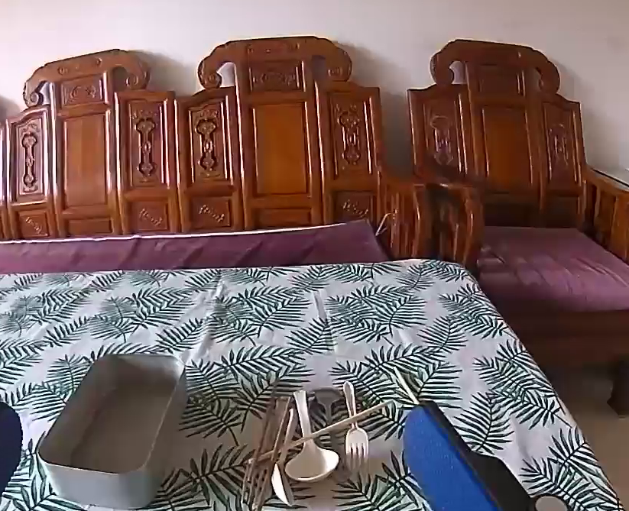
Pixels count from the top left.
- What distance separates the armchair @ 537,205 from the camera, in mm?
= 1582
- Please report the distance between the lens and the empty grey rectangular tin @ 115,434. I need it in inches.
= 19.2
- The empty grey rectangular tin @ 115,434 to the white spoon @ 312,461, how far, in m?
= 0.233
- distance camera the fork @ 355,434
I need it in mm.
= 482
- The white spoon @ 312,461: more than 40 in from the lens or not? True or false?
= False.
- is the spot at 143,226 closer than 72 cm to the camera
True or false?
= False.
